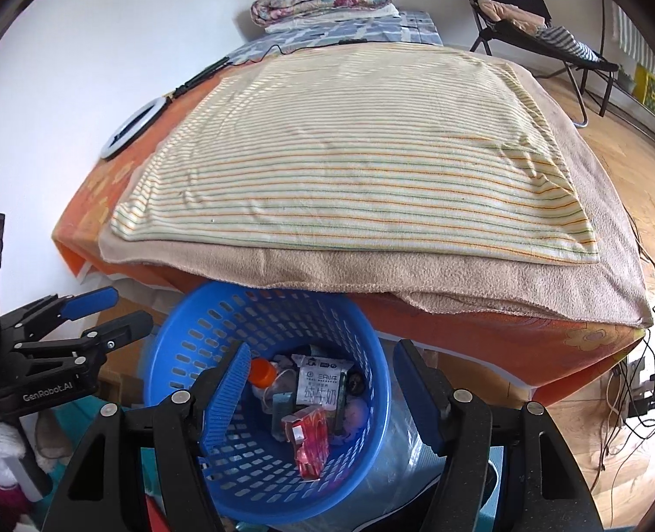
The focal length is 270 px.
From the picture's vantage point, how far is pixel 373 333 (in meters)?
0.203

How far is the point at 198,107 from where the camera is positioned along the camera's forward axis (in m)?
0.403

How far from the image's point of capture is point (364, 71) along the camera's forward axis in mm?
326

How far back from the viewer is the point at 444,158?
0.201 metres

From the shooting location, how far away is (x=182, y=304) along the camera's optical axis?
257mm

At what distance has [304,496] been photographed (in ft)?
0.549

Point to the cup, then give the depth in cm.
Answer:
[260, 372], 37.6 cm

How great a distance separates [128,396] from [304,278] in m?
0.528

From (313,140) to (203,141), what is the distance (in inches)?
6.94

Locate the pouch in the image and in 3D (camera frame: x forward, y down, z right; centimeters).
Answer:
[321, 385], at (37.3, 18.0, -0.9)

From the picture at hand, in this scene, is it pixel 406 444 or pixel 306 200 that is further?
pixel 406 444

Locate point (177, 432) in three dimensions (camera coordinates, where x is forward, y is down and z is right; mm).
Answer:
(53, 45, -40)

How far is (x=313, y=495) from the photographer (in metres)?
0.162

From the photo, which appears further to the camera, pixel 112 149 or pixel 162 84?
pixel 162 84

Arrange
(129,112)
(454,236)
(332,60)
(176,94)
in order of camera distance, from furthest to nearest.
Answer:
(129,112), (176,94), (332,60), (454,236)

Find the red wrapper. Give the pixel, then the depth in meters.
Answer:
(310, 437), 0.246 meters

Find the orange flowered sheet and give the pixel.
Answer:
(90,199)

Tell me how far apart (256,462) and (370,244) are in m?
0.315

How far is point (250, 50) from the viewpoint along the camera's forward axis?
77.8 centimetres

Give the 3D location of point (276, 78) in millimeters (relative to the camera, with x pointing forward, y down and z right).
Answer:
(373, -327, -86)

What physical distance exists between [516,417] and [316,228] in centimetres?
16.8

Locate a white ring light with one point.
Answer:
(131, 128)
